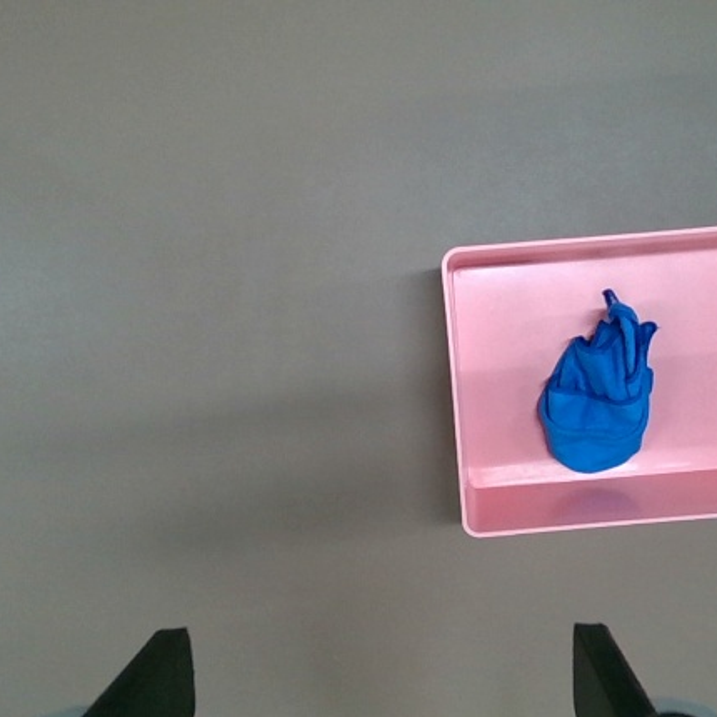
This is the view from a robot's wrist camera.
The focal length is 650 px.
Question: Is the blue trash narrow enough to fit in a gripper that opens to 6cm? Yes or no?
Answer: No.

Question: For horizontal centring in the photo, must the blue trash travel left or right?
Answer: Left.

